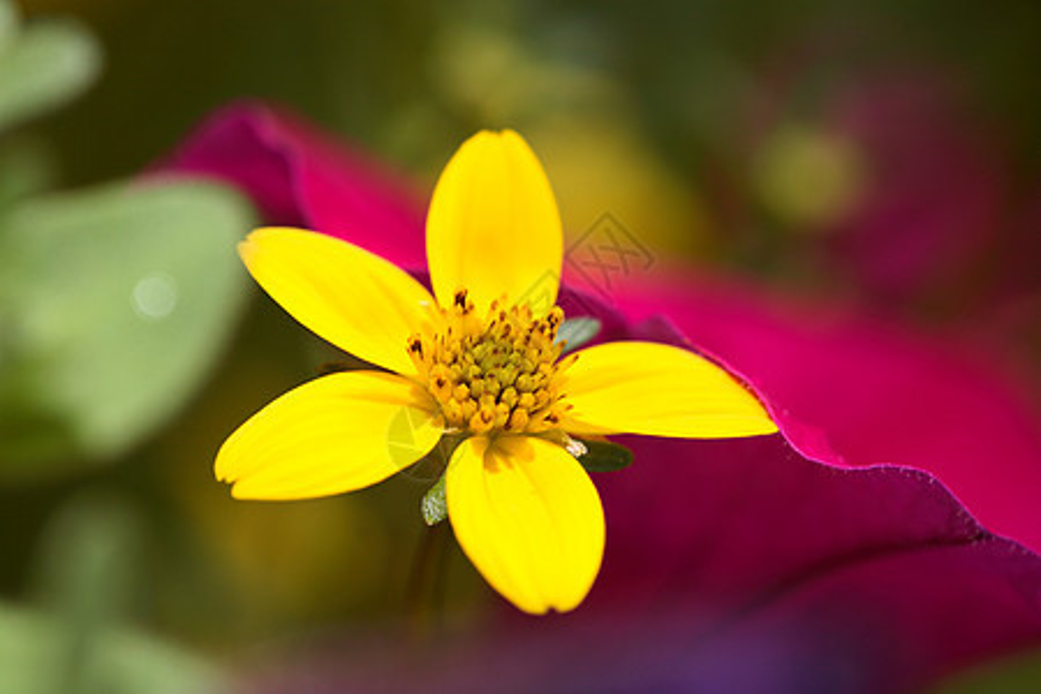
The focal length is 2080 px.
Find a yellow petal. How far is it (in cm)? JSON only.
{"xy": [329, 438], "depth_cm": 12.4}
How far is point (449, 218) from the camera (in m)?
0.139
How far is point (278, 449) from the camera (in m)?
0.123
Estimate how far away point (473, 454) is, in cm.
13.0
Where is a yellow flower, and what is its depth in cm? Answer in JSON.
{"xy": [470, 378], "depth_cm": 13.6}
